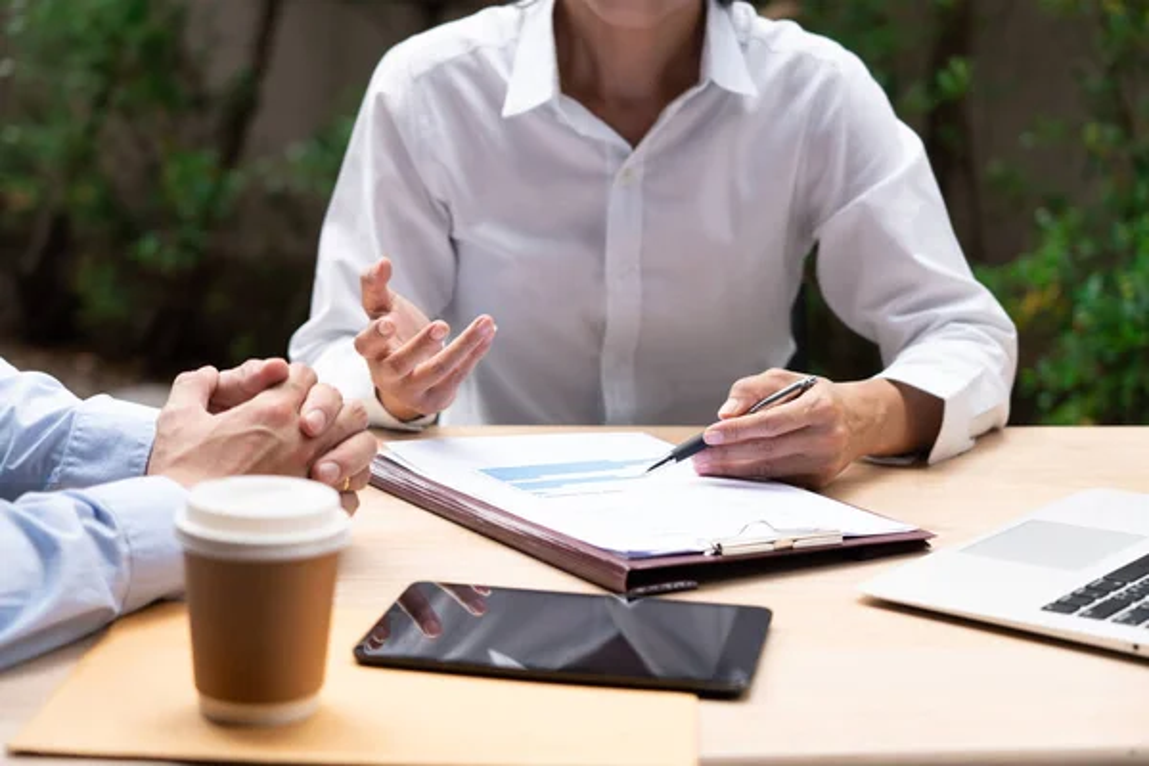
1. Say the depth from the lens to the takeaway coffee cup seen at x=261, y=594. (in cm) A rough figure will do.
100 cm
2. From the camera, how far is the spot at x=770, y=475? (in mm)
1435 mm
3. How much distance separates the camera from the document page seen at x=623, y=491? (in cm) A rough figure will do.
137 cm
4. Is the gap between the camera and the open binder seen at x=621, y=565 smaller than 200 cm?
yes
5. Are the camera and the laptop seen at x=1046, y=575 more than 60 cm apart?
yes
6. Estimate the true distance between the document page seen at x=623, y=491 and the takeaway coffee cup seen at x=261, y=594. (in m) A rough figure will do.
0.40 m
